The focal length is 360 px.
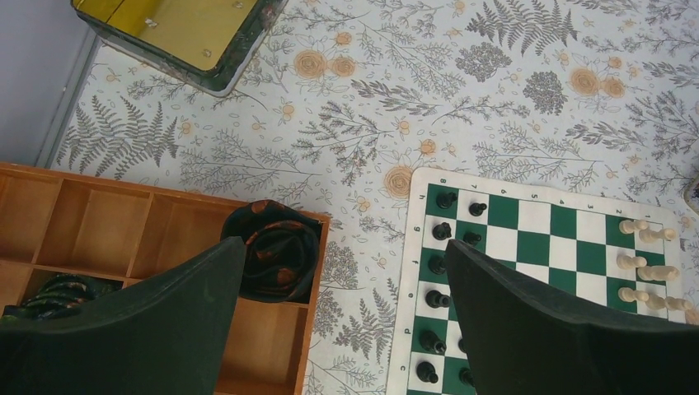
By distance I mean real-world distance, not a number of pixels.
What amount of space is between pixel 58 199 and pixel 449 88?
0.436 m

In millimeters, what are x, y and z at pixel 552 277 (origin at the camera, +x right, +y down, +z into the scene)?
(229, 87, 400)

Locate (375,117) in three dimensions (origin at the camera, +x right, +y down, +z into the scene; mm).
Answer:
(29, -101, 424)

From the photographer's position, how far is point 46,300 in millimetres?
292

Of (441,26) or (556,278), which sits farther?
(441,26)

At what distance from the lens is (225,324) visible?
0.126 meters

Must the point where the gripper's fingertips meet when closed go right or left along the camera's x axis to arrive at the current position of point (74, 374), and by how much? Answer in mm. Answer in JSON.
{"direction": "left", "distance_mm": 43}

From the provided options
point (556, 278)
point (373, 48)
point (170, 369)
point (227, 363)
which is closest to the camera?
point (170, 369)

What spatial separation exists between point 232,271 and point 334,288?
0.257 metres

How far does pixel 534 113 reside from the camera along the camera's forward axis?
44.5 centimetres

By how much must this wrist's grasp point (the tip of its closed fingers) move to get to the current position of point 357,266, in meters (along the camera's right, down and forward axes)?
(0.009, 0.052, 0.236)

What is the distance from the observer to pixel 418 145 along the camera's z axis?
0.421 m

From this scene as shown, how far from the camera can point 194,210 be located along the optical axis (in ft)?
1.242

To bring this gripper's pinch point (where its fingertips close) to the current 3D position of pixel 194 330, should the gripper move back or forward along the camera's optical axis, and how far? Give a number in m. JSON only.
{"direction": "back", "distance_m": 0.049}

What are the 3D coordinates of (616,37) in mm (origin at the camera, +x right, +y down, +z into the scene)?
(365, -226, 482)

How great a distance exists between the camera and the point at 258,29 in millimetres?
409

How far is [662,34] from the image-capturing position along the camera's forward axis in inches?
19.27

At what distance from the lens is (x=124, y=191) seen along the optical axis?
1.156 ft

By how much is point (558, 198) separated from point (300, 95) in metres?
0.332

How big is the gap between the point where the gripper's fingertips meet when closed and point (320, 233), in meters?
0.195

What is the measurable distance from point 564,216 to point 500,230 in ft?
0.271

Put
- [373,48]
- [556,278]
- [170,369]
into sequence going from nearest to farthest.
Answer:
[170,369] → [556,278] → [373,48]

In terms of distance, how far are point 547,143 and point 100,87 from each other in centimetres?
53.7

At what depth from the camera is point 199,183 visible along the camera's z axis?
15.33 inches

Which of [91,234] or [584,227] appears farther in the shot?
[584,227]

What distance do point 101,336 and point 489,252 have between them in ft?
1.296

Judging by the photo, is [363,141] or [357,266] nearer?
[357,266]
